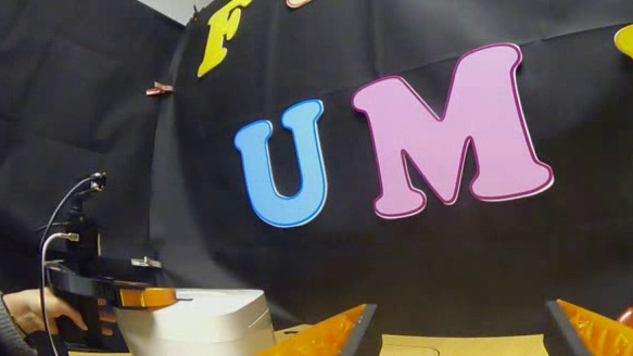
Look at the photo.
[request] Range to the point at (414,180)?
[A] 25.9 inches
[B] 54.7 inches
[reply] A
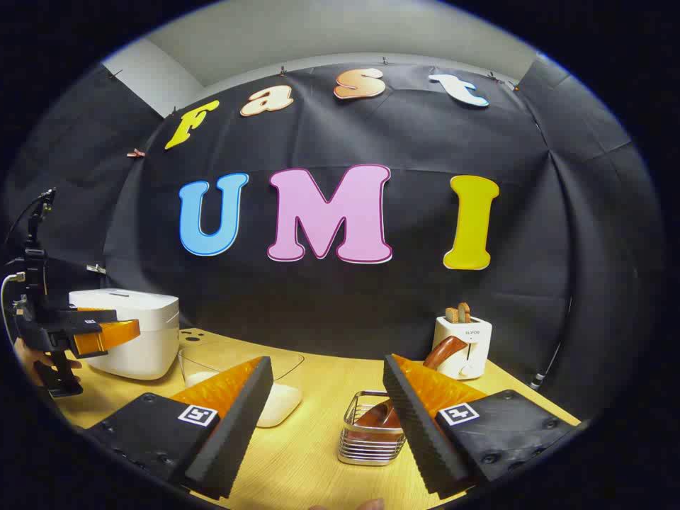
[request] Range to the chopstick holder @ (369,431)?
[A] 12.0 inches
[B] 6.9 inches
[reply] B
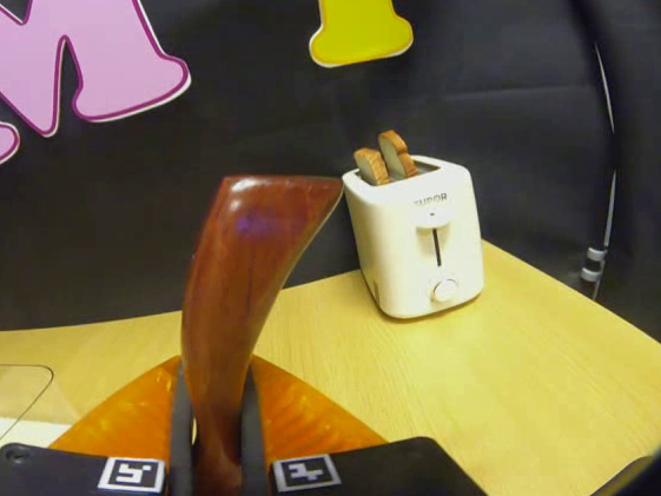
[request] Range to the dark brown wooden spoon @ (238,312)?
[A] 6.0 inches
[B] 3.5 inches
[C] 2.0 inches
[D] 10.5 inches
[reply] B
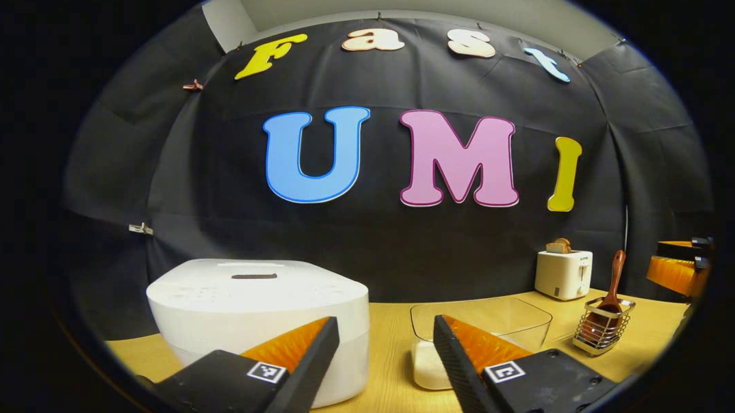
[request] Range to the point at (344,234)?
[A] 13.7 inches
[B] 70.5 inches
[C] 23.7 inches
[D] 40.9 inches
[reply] C
